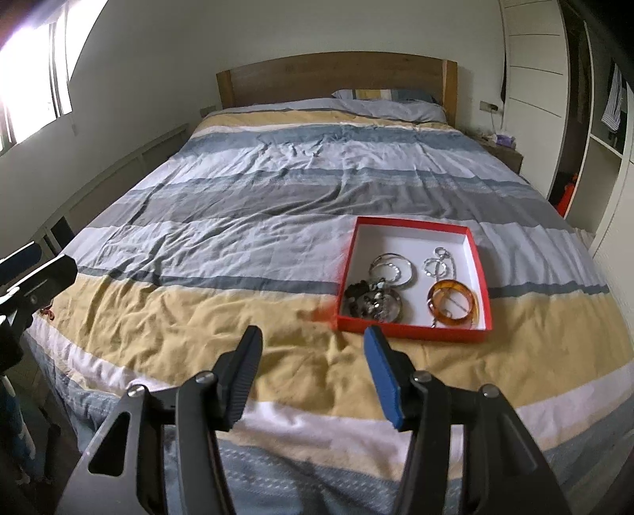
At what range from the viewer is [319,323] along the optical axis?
302mm

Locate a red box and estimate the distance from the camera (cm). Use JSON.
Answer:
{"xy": [412, 331], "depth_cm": 26.3}

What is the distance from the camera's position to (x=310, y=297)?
0.34 meters

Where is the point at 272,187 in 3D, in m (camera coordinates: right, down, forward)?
(-0.107, -0.207, 0.606)

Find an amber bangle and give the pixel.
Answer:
(456, 317)

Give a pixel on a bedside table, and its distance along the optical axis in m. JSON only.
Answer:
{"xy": [503, 154], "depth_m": 1.198}

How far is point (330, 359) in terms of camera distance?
0.898ft

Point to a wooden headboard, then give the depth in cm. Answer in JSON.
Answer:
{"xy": [337, 75], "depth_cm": 133.7}

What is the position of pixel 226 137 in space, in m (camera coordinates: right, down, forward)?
(-0.484, -0.718, 1.153)

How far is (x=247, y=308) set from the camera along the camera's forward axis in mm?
327

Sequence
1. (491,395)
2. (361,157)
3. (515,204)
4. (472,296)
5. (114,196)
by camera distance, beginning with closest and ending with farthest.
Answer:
(491,395) < (472,296) < (515,204) < (361,157) < (114,196)

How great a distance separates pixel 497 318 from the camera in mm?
271

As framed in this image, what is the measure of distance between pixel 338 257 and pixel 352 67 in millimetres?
1670

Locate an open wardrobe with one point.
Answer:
(594,118)

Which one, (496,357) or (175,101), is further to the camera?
(175,101)

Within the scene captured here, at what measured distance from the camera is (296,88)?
144.3 centimetres

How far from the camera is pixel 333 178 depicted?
0.61 meters

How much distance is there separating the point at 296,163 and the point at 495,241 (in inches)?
23.76

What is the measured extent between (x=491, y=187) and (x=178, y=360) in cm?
81.8

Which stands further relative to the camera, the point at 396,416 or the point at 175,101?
the point at 175,101

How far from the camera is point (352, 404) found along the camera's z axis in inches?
9.03

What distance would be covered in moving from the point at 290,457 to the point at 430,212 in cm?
48.3

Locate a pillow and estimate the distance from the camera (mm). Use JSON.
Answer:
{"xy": [411, 95], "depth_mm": 1275}
